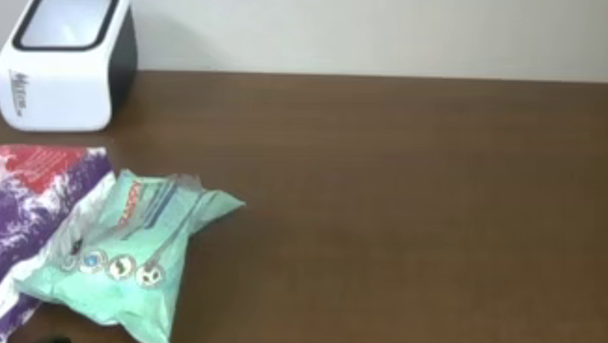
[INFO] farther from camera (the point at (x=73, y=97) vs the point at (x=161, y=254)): The point at (x=73, y=97).
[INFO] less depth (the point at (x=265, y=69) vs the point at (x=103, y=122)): The point at (x=103, y=122).
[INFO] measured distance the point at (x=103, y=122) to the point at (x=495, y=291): 35 cm.
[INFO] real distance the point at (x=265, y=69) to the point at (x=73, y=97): 20 cm.
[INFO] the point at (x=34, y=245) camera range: 31 cm.
